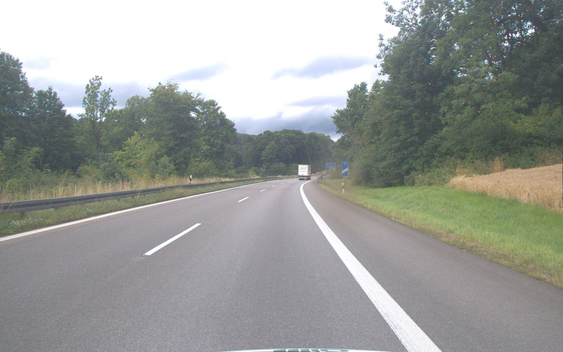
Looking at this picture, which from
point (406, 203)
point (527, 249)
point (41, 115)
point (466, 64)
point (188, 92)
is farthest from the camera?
point (41, 115)

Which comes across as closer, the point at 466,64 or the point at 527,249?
the point at 527,249

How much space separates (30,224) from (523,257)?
12.1 meters

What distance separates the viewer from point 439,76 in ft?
121

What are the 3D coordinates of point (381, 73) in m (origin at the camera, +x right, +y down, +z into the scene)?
(9.17, -9.14, 45.66)

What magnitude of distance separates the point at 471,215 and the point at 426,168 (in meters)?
21.0

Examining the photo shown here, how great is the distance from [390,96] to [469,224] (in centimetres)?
2497

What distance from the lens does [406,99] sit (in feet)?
122

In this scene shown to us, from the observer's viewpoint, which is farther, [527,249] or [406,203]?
[406,203]

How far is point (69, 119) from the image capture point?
69869 millimetres

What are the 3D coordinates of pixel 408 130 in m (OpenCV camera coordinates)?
(9.50, -3.14, 36.62)

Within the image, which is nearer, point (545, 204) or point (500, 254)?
point (500, 254)

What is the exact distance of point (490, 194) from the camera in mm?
19247

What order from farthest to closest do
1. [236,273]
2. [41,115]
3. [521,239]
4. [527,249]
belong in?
1. [41,115]
2. [521,239]
3. [527,249]
4. [236,273]

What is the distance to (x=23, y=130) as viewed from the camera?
62869 millimetres

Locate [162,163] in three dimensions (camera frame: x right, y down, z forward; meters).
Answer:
(-10.52, -0.81, 40.43)

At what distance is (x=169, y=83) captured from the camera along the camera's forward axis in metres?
48.5

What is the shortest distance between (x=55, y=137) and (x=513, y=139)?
6089cm

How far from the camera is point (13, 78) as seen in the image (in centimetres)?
6421

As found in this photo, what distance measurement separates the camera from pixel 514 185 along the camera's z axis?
18.3 m

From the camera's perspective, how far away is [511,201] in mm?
16469

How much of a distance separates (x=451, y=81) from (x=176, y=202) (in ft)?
83.8

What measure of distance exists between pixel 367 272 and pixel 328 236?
435cm
